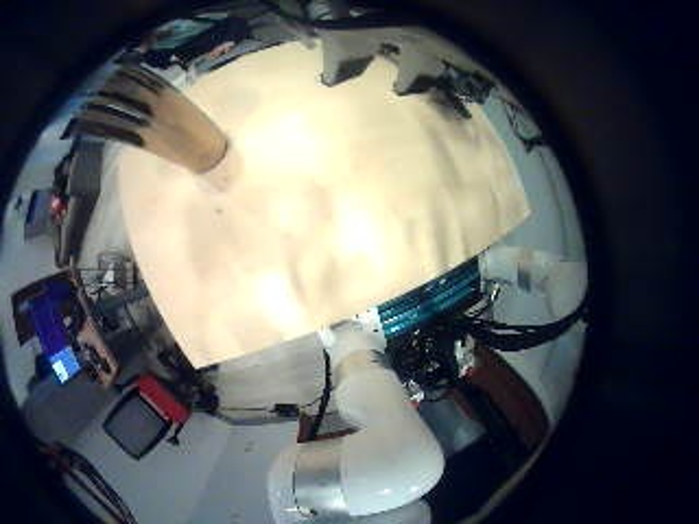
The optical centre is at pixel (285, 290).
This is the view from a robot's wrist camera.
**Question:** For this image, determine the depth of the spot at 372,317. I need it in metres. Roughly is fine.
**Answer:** About 0.33 metres

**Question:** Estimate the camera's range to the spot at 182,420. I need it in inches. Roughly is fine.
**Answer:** About 36 inches

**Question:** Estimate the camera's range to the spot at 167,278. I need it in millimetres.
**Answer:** About 338 millimetres

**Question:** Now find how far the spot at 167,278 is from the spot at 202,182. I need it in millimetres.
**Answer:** About 235 millimetres

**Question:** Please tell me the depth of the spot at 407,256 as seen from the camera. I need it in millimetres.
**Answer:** About 256 millimetres

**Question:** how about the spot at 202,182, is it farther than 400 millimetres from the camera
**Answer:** No

